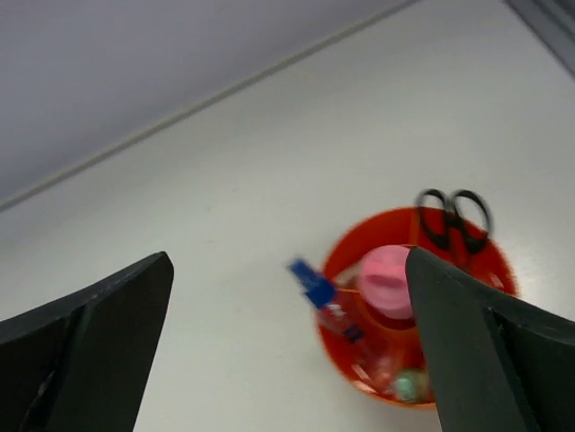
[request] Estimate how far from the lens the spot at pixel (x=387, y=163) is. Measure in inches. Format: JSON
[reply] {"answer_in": 19.0}
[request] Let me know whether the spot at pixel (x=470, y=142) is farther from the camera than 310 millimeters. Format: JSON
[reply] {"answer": true}
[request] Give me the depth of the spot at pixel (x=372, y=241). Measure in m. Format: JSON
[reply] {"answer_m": 0.359}
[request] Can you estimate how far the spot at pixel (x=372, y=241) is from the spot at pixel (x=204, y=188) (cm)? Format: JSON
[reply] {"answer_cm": 30.9}
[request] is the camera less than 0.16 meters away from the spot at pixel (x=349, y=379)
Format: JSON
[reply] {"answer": false}
